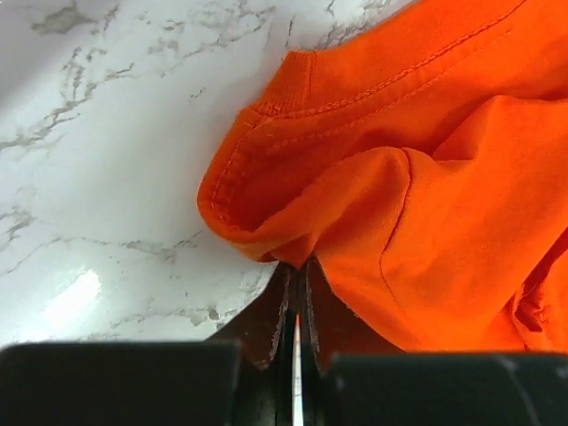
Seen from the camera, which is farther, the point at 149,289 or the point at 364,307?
the point at 364,307

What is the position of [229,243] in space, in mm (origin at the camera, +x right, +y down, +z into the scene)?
(-18, 10, 143)

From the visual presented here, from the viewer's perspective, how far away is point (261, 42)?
0.405ft

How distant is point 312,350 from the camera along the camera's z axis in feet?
0.247

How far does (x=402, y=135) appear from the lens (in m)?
0.150

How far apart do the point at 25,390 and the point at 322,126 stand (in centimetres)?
11.7

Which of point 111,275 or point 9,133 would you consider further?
point 111,275

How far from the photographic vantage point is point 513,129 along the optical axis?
0.163 metres

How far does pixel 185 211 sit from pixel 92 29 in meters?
0.055

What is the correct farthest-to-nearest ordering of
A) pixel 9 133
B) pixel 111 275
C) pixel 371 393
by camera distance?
pixel 111 275
pixel 9 133
pixel 371 393

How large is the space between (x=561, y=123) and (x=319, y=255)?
11.4 cm

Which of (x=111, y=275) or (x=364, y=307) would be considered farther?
(x=364, y=307)

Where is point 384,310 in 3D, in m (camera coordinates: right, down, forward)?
(0.039, 0.038, 0.165)

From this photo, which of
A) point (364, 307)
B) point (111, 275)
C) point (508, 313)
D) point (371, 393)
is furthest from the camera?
point (508, 313)

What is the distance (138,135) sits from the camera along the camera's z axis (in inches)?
4.73

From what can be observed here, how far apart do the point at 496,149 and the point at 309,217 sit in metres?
0.084

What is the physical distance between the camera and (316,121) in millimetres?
136

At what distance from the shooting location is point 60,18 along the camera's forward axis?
104 mm

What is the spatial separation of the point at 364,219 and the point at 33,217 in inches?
3.88

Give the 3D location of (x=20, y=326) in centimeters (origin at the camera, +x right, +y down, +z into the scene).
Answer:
(-7.7, 3.3, 12.7)

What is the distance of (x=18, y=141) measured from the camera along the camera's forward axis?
0.110m

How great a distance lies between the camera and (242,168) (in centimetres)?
13.4
